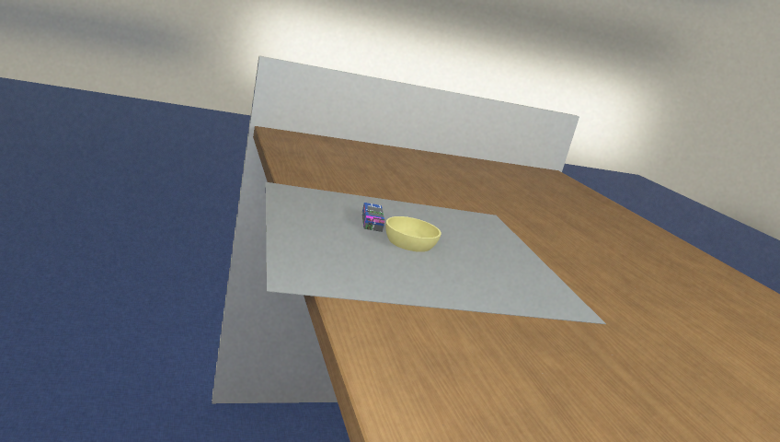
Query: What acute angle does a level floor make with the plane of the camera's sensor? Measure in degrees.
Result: 71
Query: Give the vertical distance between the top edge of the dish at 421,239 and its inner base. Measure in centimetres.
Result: 1.8
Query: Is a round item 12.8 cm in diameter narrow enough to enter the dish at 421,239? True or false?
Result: false
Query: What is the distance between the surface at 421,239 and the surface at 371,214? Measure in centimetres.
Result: 10.4
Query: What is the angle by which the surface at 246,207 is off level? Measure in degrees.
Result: 90
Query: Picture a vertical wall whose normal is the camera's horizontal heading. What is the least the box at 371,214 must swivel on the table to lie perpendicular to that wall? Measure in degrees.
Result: 9
